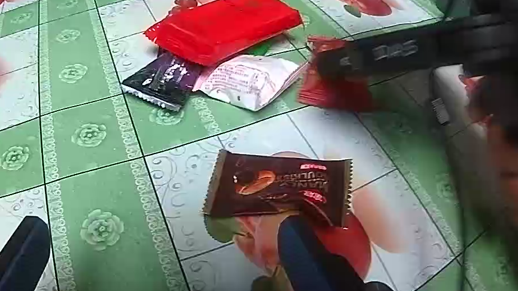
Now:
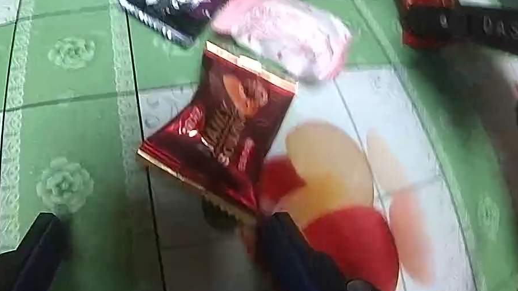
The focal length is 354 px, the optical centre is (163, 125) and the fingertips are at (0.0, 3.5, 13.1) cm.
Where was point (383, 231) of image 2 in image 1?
[352, 220]
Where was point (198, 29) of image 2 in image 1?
[183, 99]
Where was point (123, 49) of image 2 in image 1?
[127, 128]
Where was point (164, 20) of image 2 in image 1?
[157, 95]
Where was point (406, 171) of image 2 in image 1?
[362, 172]
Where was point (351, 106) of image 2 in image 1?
[306, 133]
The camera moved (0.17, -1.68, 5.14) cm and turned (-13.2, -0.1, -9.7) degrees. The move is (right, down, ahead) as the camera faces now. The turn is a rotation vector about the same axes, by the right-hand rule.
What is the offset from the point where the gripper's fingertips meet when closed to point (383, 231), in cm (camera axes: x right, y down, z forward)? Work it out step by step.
Same point in image 1: (352, 220)
Lens distortion: noticeable, but triangulation still works here
Corrected for the turn = (352, 220) rotated by (13.2, 0.1, 9.7) degrees = (333, 166)
Shift in y = 166 - 231 = -65 px
Pixels from centre = 166 - 125 = 41 px
Depth = (focal length * move down - pixels from centre * move ahead) / shift = (354 * (-1.68) - 41 * 5.14) / (-65) = (-594.72 - 210.74) / (-65) = -805.46 / (-65) = 12.4 cm
Right of the camera ≈ 9.4 cm
Down from the camera ≈ 4.5 cm
Offset = (right, down, depth) - fingertips = (9.4, 4.5, 12.4) - (0.0, 3.5, 13.1) = (9.4, 1.0, -0.7) cm
Would the fingertips close on that exact spot? no
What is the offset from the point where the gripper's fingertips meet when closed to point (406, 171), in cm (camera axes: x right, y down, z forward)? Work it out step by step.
Same point in image 1: (362, 172)
Lens distortion: too large to triangulate
Depth by eye ≈ 13.4 cm
Right of the camera ≈ 11.2 cm
Down from the camera ≈ 2.1 cm
Offset = (right, down, depth) - fingertips = (11.2, 2.1, 13.4) - (0.0, 3.5, 13.1) = (11.2, -1.4, 0.3) cm
Would the fingertips close on that exact spot? no
